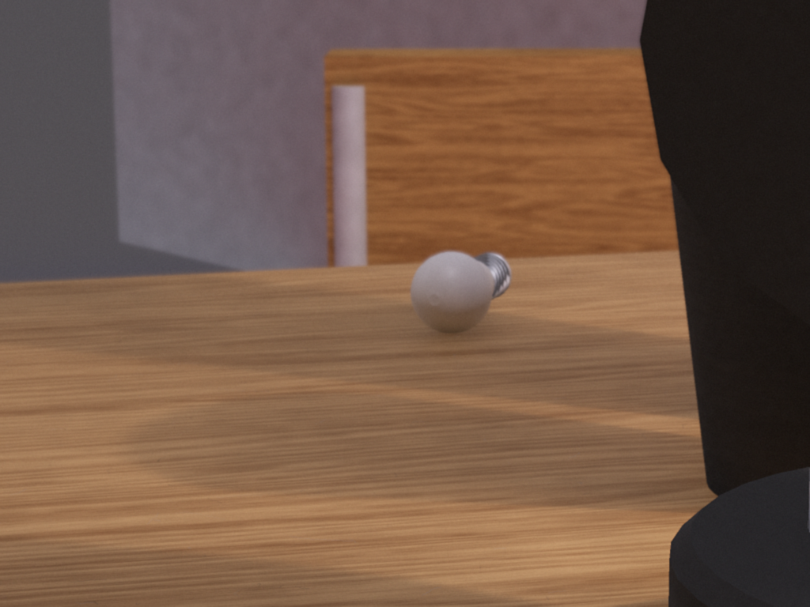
[request] Judging by depth only, is the point at (773,402) nearer to the viewer than the bulb at (458,289)? Yes or no?
[reply] yes
[request] Estimate the distance that separates the bulb at (458,289) and the point at (662,99). [cm]
[reply] 35.5
[request] For this image, is the point at (242,191) less than 400 centimetres away from the camera? Yes or no?
[reply] no
